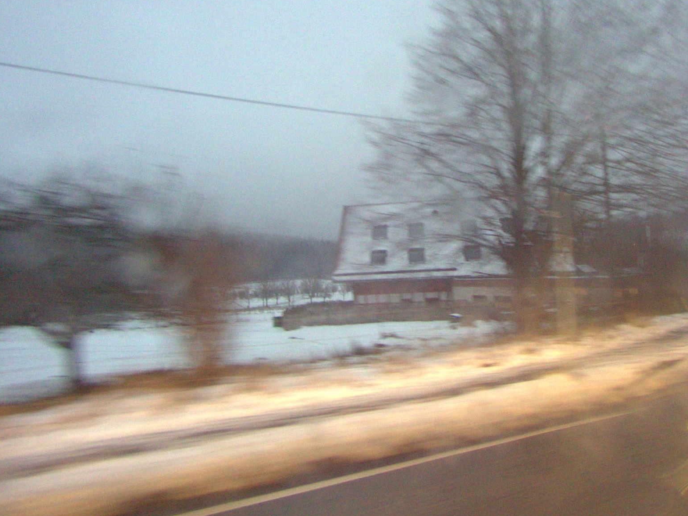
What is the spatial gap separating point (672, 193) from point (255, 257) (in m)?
9.88

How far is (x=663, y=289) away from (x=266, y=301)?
17.7 meters

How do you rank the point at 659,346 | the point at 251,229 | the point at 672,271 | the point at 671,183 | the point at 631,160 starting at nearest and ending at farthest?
1. the point at 251,229
2. the point at 659,346
3. the point at 631,160
4. the point at 671,183
5. the point at 672,271

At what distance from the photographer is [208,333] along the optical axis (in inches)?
266

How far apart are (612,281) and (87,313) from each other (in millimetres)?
17002

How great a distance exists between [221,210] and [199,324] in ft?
5.44

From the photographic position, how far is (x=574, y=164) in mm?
12364

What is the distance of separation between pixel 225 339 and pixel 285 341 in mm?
16340

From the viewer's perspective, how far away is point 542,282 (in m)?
10.3

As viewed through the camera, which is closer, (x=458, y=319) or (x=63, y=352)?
(x=63, y=352)

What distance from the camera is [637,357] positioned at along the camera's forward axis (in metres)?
7.58

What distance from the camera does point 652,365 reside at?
707cm

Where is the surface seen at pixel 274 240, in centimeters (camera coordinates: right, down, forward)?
(-110, -26, 711)

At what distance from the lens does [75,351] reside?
1199 centimetres

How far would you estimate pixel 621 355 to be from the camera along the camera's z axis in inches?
307

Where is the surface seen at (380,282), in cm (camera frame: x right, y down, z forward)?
(330, 207, 3915)

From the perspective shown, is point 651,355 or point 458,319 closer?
point 651,355

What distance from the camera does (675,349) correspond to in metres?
8.44

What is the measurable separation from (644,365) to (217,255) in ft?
23.4

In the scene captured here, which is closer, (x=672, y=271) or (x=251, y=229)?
(x=251, y=229)

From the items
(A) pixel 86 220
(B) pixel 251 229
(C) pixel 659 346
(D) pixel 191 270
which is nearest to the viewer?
(D) pixel 191 270

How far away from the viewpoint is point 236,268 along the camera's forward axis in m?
6.84

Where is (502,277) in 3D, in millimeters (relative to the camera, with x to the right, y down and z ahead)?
(4096, 485, 11082)
